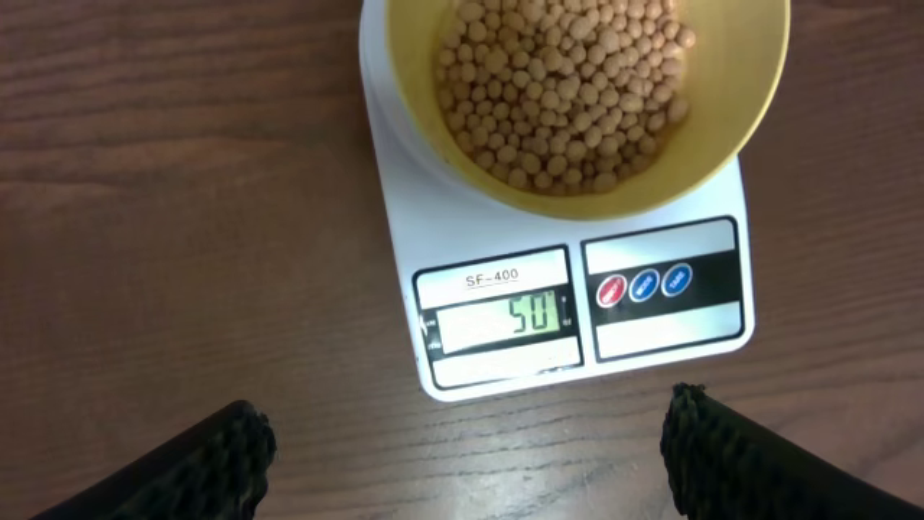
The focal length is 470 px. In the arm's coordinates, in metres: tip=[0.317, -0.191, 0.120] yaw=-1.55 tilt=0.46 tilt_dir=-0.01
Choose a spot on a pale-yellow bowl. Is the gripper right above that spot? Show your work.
Pale-yellow bowl: pixel (737, 57)
Where the gripper would land: (459, 339)
Offset right in the picture ≈ 0.089 m
Offset up in the picture ≈ 0.102 m
Picture right, in the arm's axes = (cos(yaw), sin(yaw)) = (cos(-1.55), sin(-1.55)) = (0.021, -1.000)
Picture up, in the arm's axes = (-sin(yaw), cos(yaw)) = (1.000, 0.021)
Move = offset right × picture right + offset up × picture up = 0.089 × (0.021, -1.000) + 0.102 × (1.000, 0.021) = (0.104, -0.087) m
Target = tip + move = (0.317, -0.191) + (0.104, -0.087) = (0.421, -0.278) m
Distance to move = √(0.104² + (-0.087)²) = 0.136 m
Lined up (within 0.02 m)? 0.136 ≥ 0.02, so no
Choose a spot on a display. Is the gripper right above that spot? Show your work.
Display: pixel (508, 318)
Where the gripper would land: (459, 339)
Offset right in the picture ≈ 0.021 m
Offset up in the picture ≈ 0.010 m
Picture right, in the arm's axes = (cos(yaw), sin(yaw)) = (cos(-1.55), sin(-1.55)) = (0.021, -1.000)
Picture up, in the arm's axes = (-sin(yaw), cos(yaw)) = (1.000, 0.021)
Move = offset right × picture right + offset up × picture up = 0.021 × (0.021, -1.000) + 0.010 × (1.000, 0.021) = (0.010, -0.021) m
Target = tip + move = (0.317, -0.191) + (0.010, -0.021) = (0.327, -0.212) m
Distance to move = √(0.010² + (-0.021)²) = 0.023 m
Lined up (within 0.02 m)? 0.023 ≥ 0.02, so no
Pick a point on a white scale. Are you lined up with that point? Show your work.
White scale: pixel (550, 301)
Where the gripper would land: (459, 339)
Offset right in the picture ≈ 0.039 m
Offset up in the picture ≈ 0.017 m
Picture right, in the arm's axes = (cos(yaw), sin(yaw)) = (cos(-1.55), sin(-1.55)) = (0.021, -1.000)
Picture up, in the arm's axes = (-sin(yaw), cos(yaw)) = (1.000, 0.021)
Move = offset right × picture right + offset up × picture up = 0.039 × (0.021, -1.000) + 0.017 × (1.000, 0.021) = (0.018, -0.039) m
Target = tip + move = (0.317, -0.191) + (0.018, -0.039) = (0.335, -0.230) m
Distance to move = √(0.018² + (-0.039)²) = 0.043 m
Lined up (within 0.02 m)? 0.043 ≥ 0.02, so no
